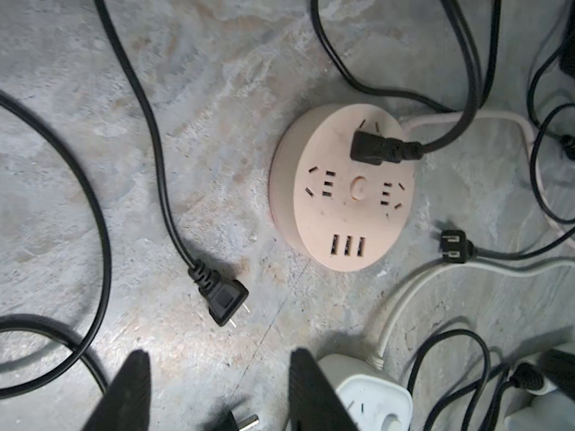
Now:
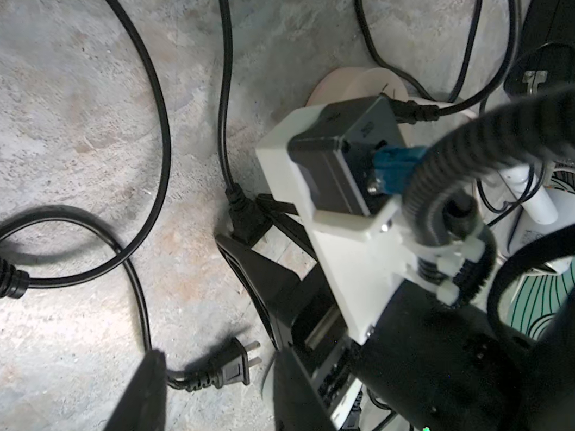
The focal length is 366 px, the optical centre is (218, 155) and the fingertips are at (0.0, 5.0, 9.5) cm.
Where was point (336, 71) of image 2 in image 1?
[306, 114]
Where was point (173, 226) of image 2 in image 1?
[136, 311]
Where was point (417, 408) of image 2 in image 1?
out of view
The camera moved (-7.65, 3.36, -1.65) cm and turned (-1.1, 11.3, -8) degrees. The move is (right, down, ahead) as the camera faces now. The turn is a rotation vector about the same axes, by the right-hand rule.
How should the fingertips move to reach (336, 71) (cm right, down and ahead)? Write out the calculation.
Match in image 1: (306, 114)
Lens distortion: small
Corrected for the turn = (306, 114) rotated by (1.1, -11.3, 8) degrees = (238, 116)
Disparity in x = 238 - 336 = -98 px
Pixels from centre = 238 - 218 = 20 px
Depth = (focal length · move right - pixels from centre · move ahead) / disparity = (366 · (-7.65) - 20 · (-1.65)) / (-98) = (-2799.9 - (-33)) / (-98) = -2766.9 / (-98) = 28.2 cm
Right of the camera ≈ 9.1 cm
Down from the camera ≈ -6.1 cm
Offset = (right, down, depth) - fingertips = (9.1, -6.1, 28.2) - (0.0, 5.0, 9.5) = (9.1, -11.1, 18.7) cm
Between the fingers? no
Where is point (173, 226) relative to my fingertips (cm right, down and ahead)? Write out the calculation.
Match in image 1: (136, 311)
Lens distortion: small
Corrected for the turn = (136, 311) rotated by (1.1, -11.3, 8) degrees = (34, 295)
Disparity in x = 34 - 173 = -139 px
Pixels from centre = 34 - 218 = -184 px
Depth = (focal length · move right - pixels from centre · move ahead) / disparity = (366 · (-7.65) - (-184) · (-1.65)) / (-139) = (-2799.9 - 303.6) / (-139) = -3103.5 / (-139) = 22.3 cm
Right of the camera ≈ -2.8 cm
Down from the camera ≈ 4.0 cm
Offset = (right, down, depth) - fingertips = (-2.8, 4.0, 22.3) - (0.0, 5.0, 9.5) = (-2.8, -1.0, 12.8) cm
Between the fingers? no
